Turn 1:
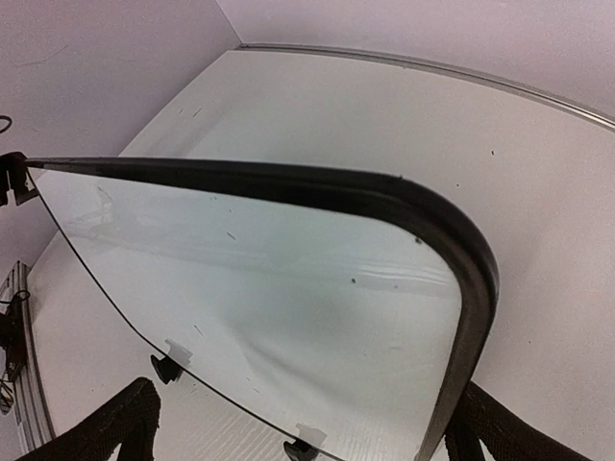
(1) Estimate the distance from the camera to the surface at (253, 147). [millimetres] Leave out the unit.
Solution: 427
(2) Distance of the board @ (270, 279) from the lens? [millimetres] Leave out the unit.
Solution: 76
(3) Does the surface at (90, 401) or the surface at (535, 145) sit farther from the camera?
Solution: surface at (90, 401)
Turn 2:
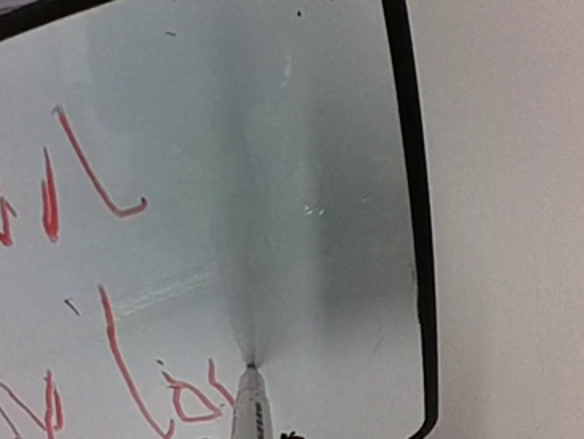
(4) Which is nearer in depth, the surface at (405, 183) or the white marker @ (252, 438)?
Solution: white marker @ (252, 438)
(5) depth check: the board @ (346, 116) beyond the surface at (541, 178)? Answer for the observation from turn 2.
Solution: no
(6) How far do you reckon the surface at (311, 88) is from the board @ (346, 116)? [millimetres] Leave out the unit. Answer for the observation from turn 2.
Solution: 12
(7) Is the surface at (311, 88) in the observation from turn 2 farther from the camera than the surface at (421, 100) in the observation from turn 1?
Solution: no
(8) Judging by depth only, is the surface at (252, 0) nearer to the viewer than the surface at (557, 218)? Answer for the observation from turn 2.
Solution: yes
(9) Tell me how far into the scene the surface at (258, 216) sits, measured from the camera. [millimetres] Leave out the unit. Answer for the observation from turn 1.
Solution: 63
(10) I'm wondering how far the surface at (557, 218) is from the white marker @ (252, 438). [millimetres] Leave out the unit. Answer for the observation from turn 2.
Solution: 245
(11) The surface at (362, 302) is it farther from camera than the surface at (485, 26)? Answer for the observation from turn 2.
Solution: no
